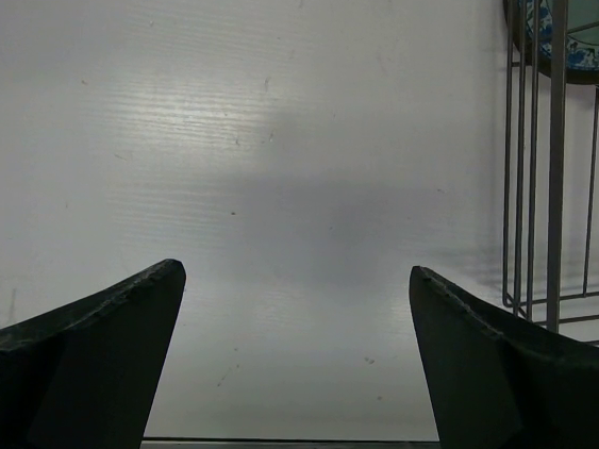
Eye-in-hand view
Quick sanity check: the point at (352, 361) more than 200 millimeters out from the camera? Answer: Yes.
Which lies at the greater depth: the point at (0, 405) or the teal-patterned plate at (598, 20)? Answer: The teal-patterned plate at (598, 20).
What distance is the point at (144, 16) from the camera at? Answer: 299 millimeters.
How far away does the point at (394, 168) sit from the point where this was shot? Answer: 332 millimeters.
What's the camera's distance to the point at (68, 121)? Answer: 311 millimeters.
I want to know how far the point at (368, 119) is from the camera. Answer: 323 millimeters.
